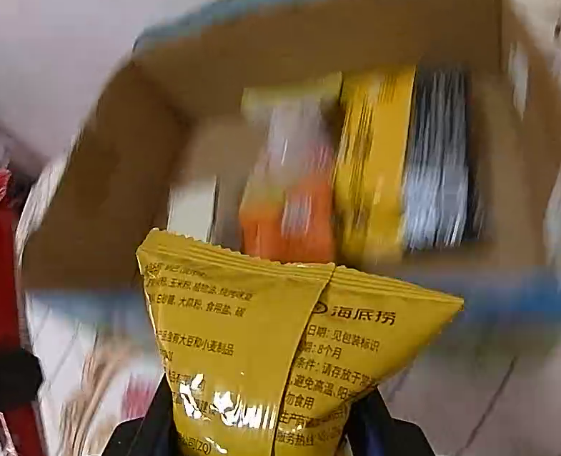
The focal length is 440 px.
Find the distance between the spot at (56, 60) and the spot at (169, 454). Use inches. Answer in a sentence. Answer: Measured point to point, the spot at (56, 60) and the spot at (169, 454) are 67.2 inches apart.
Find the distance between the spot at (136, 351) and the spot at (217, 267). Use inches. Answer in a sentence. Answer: Measured point to point, the spot at (136, 351) and the spot at (217, 267) are 11.3 inches apart.
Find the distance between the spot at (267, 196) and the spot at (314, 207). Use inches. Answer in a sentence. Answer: Measured point to point, the spot at (267, 196) and the spot at (314, 207) are 1.8 inches apart.
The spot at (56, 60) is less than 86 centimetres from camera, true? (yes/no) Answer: No
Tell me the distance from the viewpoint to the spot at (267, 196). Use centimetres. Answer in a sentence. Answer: The distance between the lens and the spot at (267, 196) is 32.8 centimetres.
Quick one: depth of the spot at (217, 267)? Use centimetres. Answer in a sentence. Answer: From where the picture was taken, the spot at (217, 267) is about 10.4 centimetres away.
